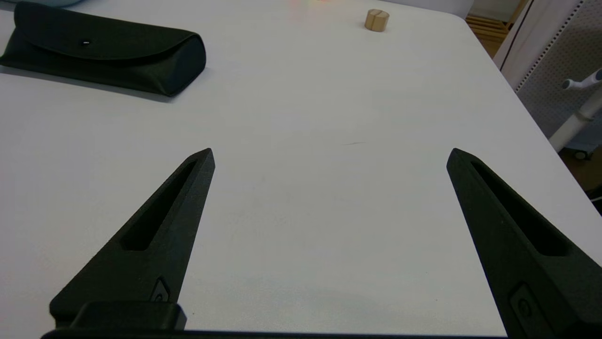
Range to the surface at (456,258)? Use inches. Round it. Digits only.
10
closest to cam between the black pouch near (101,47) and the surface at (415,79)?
black pouch near (101,47)
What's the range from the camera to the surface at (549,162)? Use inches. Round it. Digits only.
13
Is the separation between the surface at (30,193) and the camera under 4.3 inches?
Nope.
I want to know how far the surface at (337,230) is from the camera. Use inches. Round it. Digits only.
10
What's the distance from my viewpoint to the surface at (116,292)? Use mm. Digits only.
71
